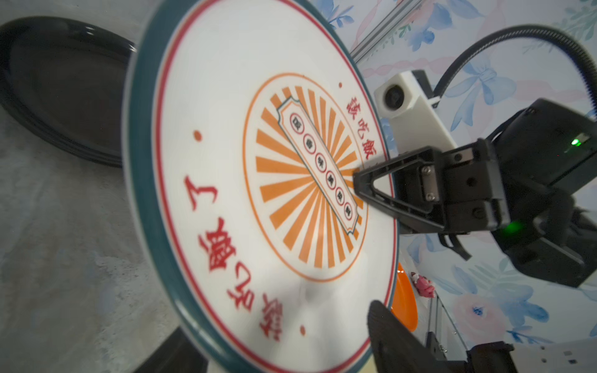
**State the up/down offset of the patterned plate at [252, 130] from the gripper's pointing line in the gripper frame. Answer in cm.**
Up: 7.1 centimetres

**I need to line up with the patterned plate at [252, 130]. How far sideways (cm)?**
Left: 1.6 centimetres

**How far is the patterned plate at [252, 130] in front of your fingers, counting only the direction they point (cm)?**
1.9 centimetres

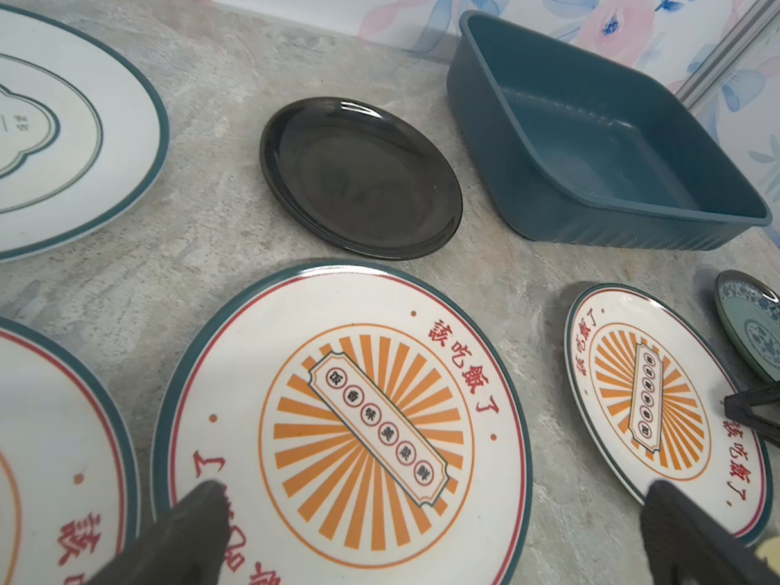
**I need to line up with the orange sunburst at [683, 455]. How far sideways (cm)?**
Right: 17.3 centimetres

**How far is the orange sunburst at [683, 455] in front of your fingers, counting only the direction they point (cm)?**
15.1 centimetres

